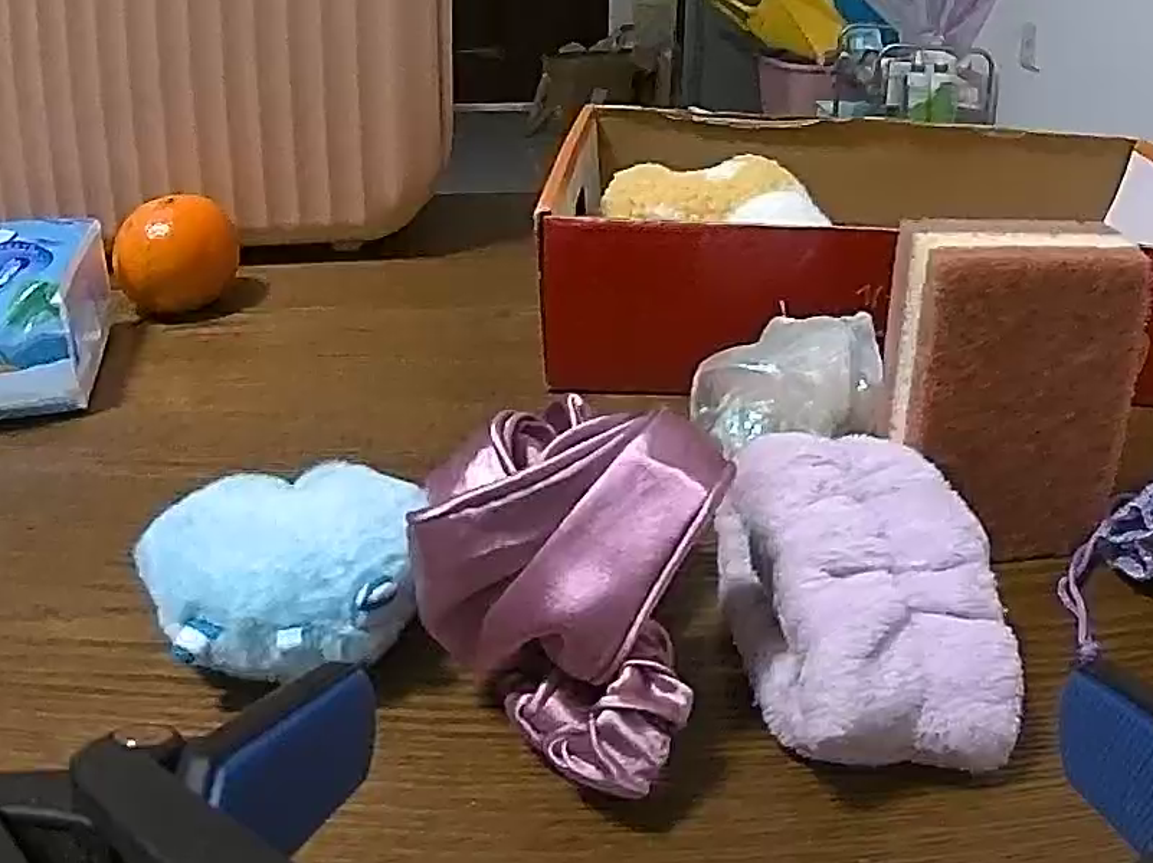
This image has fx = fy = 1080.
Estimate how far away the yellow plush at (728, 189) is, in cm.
51.8
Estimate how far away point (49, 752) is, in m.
0.221
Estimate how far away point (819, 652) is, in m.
0.225
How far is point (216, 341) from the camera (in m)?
0.448
